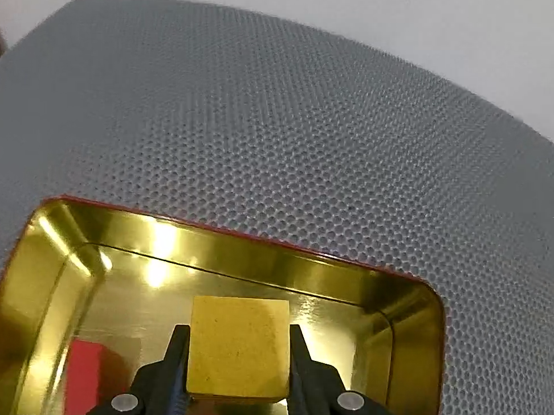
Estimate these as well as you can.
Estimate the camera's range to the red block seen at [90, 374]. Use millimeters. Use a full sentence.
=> Seen from the camera, the red block seen at [90, 374] lies at a depth of 135 mm.
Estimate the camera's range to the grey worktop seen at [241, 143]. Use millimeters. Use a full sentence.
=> Seen from the camera, the grey worktop seen at [241, 143] lies at a depth of 217 mm.
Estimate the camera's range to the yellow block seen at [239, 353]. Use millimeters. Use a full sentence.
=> Seen from the camera, the yellow block seen at [239, 353] lies at a depth of 104 mm.
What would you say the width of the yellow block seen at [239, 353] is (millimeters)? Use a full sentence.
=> From the image, the width of the yellow block seen at [239, 353] is estimated at 31 mm.
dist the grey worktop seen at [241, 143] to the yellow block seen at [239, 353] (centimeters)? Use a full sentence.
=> The grey worktop seen at [241, 143] and the yellow block seen at [239, 353] sit about 14.9 cm from each other.
